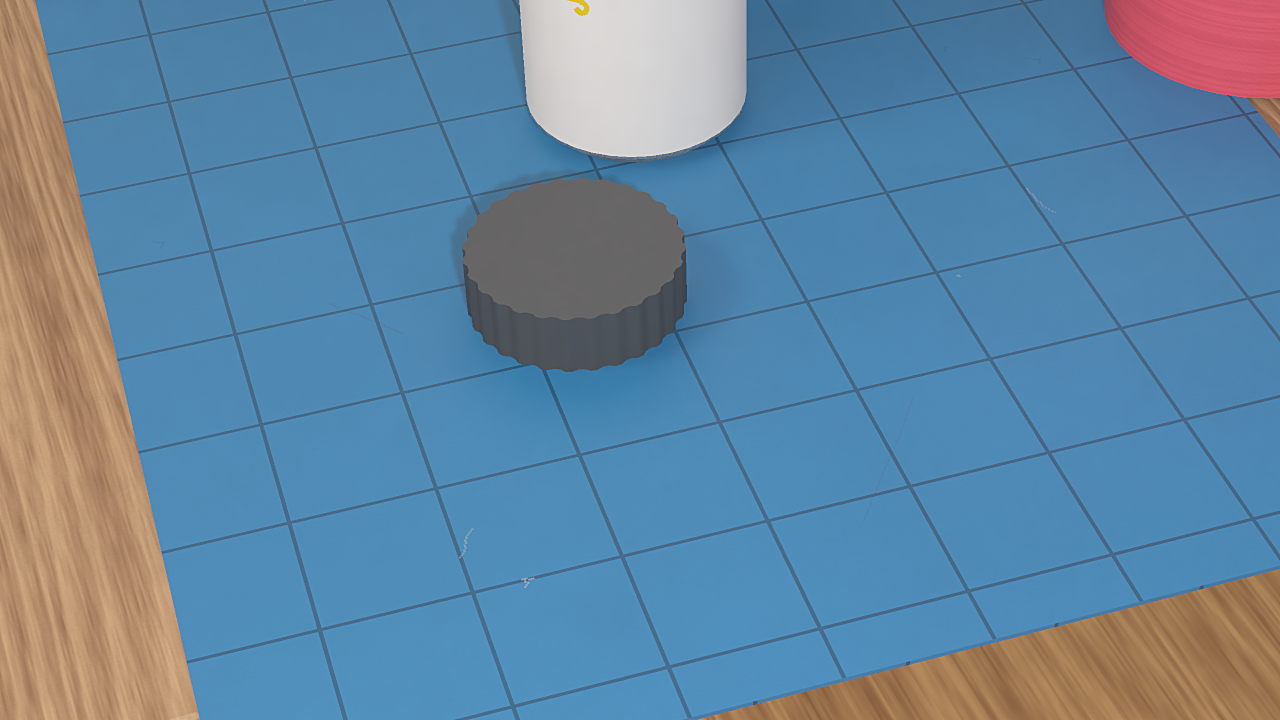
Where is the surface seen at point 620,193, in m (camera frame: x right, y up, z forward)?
(-0.005, 0.046, 0.696)

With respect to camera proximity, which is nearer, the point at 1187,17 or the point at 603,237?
the point at 603,237

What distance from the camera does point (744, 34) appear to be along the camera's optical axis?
0.73 meters

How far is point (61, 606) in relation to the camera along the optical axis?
0.61 metres

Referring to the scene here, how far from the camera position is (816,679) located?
0.59 metres

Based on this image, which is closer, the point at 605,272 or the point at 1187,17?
the point at 605,272

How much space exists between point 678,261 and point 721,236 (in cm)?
4.0

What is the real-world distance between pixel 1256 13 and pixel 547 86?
20.7 centimetres

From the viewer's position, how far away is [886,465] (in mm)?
640

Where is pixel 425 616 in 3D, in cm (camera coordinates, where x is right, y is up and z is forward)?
(-5.2, -6.2, 60.6)

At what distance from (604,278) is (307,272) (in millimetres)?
90

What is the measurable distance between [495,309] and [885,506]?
0.385ft

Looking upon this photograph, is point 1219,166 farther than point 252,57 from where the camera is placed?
No

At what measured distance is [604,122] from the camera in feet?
2.38

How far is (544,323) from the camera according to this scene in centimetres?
65.9

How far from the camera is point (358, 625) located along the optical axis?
0.60 metres

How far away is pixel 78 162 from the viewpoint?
74.5 cm
